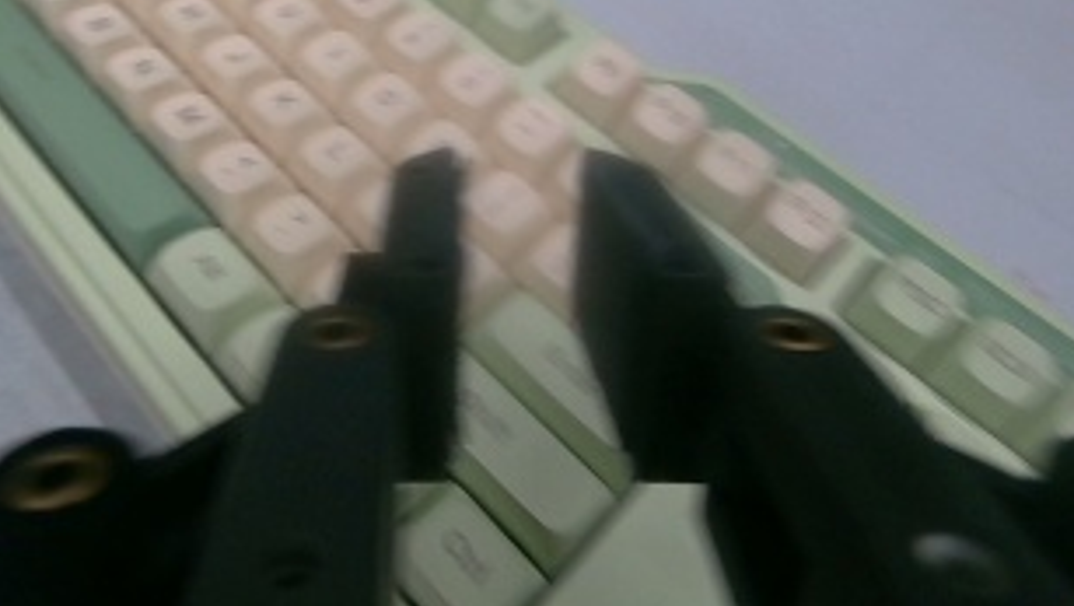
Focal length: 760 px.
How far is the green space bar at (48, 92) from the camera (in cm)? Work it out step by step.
Actual span ≈ 1.7 cm
Endpoints: (15, 123), (75, 69)
Span in pixels = √((75 - 15)² + (123 - 69)²) = 81 px
Distance = focal length × actual span / span in pixels = 760 × 1.7 / 81 = 16.0 cm
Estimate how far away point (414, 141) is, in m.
0.171
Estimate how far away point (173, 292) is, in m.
0.145
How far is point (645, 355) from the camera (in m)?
0.079
